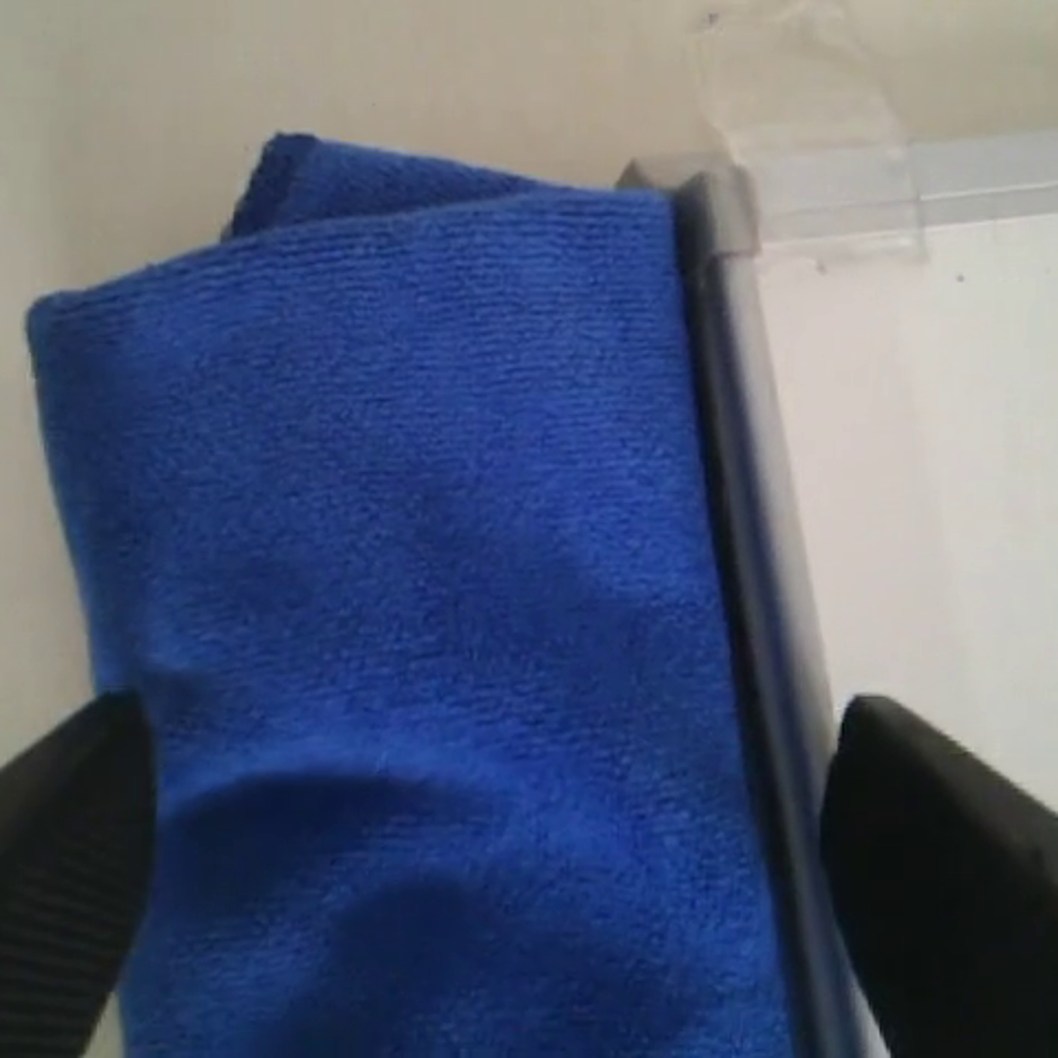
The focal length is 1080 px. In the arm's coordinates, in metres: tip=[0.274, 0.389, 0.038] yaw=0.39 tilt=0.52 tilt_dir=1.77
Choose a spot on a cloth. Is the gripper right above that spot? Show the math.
Cloth: at (408, 660)
Going straight down, the gripper lands at: (507, 773)
Gap right in the picture: about -0.011 m
Gap up in the picture: about 0.012 m
Picture right, in the arm's axes = (cos(yaw), sin(yaw)) = (cos(0.39), sin(0.39)) = (0.925, 0.380)
Picture up, in the arm's axes = (-sin(yaw), cos(yaw)) = (-0.380, 0.925)
Move = gap right * picture right + gap up * picture up = -0.011 * (0.925, 0.380) + 0.012 * (-0.380, 0.925) = (-0.015, 0.007) m
Goal = tip + move = (0.274, 0.389) + (-0.015, 0.007) = (0.259, 0.396) m
Distance to move = sqrt((-0.015)^2 + 0.007^2) = 0.017 m
Lined up (within 0.02 m)? 0.017 < 0.02, so yes
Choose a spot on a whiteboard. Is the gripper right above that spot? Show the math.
Whiteboard: at (1001, 483)
Going straight down, the gripper lands at: (507, 773)
Gap right in the picture: about 0.077 m
Gap up in the picture: about 0.040 m
Picture right, in the arm's axes = (cos(yaw), sin(yaw)) = (cos(0.39), sin(0.39)) = (0.925, 0.380)
Picture up, in the arm's axes = (-sin(yaw), cos(yaw)) = (-0.380, 0.925)
Move = gap right * picture right + gap up * picture up = 0.077 * (0.925, 0.380) + 0.040 * (-0.380, 0.925) = (0.056, 0.066) m
Goal = tip + move = (0.274, 0.389) + (0.056, 0.066) = (0.330, 0.455) m
Distance to move = sqrt(0.056^2 + 0.066^2) = 0.087 m
Lined up (within 0.02 m)? 0.087 >= 0.02, so no
